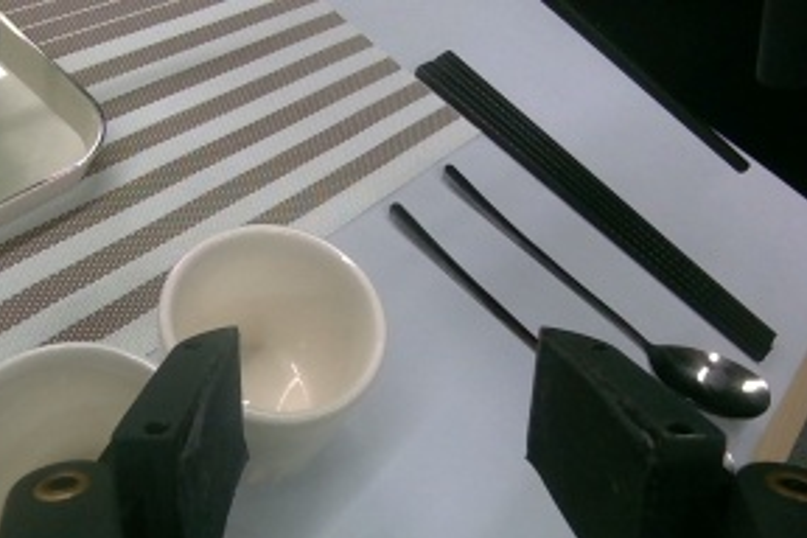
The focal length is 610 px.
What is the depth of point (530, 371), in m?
0.268
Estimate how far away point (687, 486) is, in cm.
7.0
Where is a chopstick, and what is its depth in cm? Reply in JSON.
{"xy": [452, 79], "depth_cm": 35.0}
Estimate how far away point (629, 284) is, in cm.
31.1
